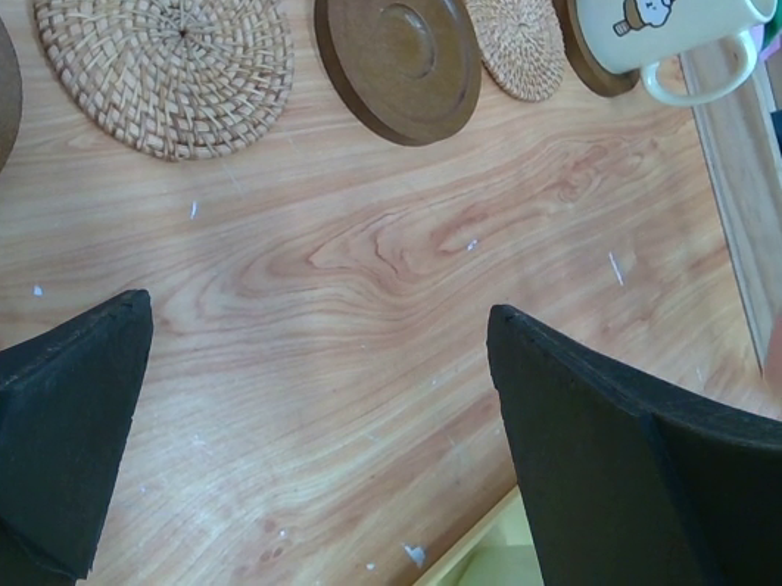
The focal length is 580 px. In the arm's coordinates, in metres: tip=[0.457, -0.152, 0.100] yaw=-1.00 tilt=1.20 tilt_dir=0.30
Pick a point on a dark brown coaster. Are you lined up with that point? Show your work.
Dark brown coaster: at (396, 41)
Where the gripper would land if lowered straight down: (190, 328)
Gap right in the picture: about 0.097 m
Gap up in the picture: about 0.153 m
Picture right, in the arm's axes = (cos(yaw), sin(yaw)) = (cos(-1.00), sin(-1.00)) = (0.540, -0.841)
Picture up, in the arm's axes = (-sin(yaw), cos(yaw)) = (0.841, 0.540)
Move = gap right * picture right + gap up * picture up = 0.097 * (0.540, -0.841) + 0.153 * (0.841, 0.540) = (0.181, 0.001) m
Target = tip + move = (0.457, -0.152) + (0.181, 0.001) = (0.638, -0.151) m
Distance to move = sqrt(0.181^2 + 0.001^2) = 0.181 m
Lined up (within 0.02 m)? 0.181 >= 0.02, so no
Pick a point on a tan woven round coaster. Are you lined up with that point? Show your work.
Tan woven round coaster: at (165, 34)
Where the gripper would land if lowered straight down: (190, 328)
Gap right in the picture: about -0.024 m
Gap up in the picture: about 0.111 m
Picture right, in the arm's axes = (cos(yaw), sin(yaw)) = (cos(-1.00), sin(-1.00)) = (0.540, -0.841)
Picture up, in the arm's axes = (-sin(yaw), cos(yaw)) = (0.841, 0.540)
Move = gap right * picture right + gap up * picture up = -0.024 * (0.540, -0.841) + 0.111 * (0.841, 0.540) = (0.080, 0.080) m
Target = tip + move = (0.457, -0.152) + (0.080, 0.080) = (0.537, -0.072) m
Distance to move = sqrt(0.080^2 + 0.080^2) = 0.113 m
Lined up (within 0.02 m)? 0.113 >= 0.02, so no
